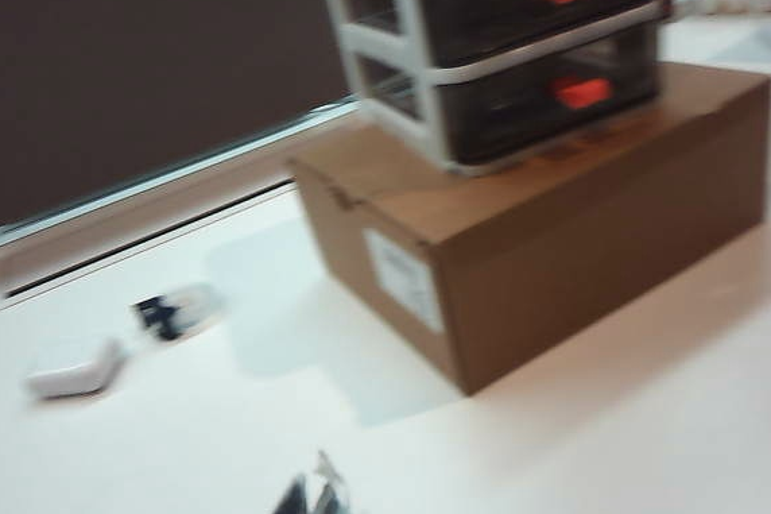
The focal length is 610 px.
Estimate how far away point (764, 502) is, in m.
0.229
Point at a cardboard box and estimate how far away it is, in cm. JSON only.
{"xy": [491, 267], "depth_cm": 29.3}
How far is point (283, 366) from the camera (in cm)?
36.2
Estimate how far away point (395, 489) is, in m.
0.272
